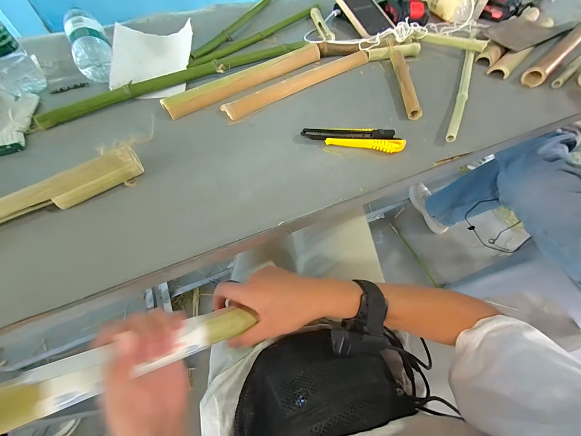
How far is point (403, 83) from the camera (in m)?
0.44
